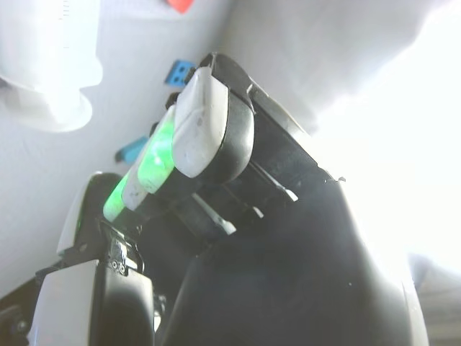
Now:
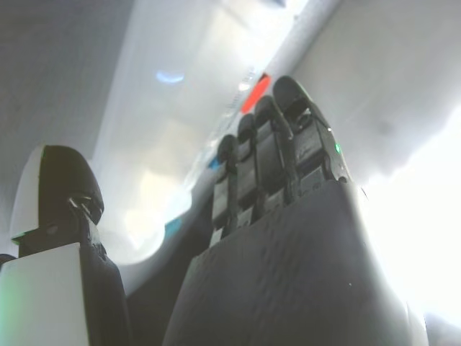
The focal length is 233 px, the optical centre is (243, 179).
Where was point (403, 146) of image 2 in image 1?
[372, 64]
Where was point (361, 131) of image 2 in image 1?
[329, 48]
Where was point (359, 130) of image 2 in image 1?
[326, 46]
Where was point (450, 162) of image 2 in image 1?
[422, 80]
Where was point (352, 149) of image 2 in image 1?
[320, 69]
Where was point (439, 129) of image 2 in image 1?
[410, 42]
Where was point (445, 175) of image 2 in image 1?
[417, 96]
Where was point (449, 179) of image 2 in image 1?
[421, 101]
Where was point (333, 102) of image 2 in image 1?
[299, 16]
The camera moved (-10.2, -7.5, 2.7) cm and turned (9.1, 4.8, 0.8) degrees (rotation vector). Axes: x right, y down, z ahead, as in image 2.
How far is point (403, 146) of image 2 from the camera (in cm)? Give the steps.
Match in image 1: (372, 64)
Lens distortion: small
With the camera's turn undone = (372, 64) rotated by (-9.1, -4.8, -0.8) degrees = (340, 109)
Disparity in x = 340 - 403 = -63 px
Pixels from centre = 340 - 243 = 97 px
Depth = (focal length * move right - pixels from centre * move ahead) / disparity = (233 * (-10.2) - 97 * 2.7) / (-63) = (-2376.6 - 261.9) / (-63) = -2638.5 / (-63) = 41.9 cm
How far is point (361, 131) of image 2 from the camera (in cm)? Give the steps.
Match in image 1: (329, 48)
Lens distortion: small
With the camera's turn undone = (329, 48) rotated by (-9.1, -4.8, -0.8) degrees = (301, 95)
Disparity in x = 301 - 361 = -60 px
Pixels from centre = 301 - 243 = 58 px
Depth = (focal length * move right - pixels from centre * move ahead) / disparity = (233 * (-10.2) - 58 * 2.7) / (-60) = (-2376.6 - 156.6) / (-60) = -2533.2 / (-60) = 42.2 cm
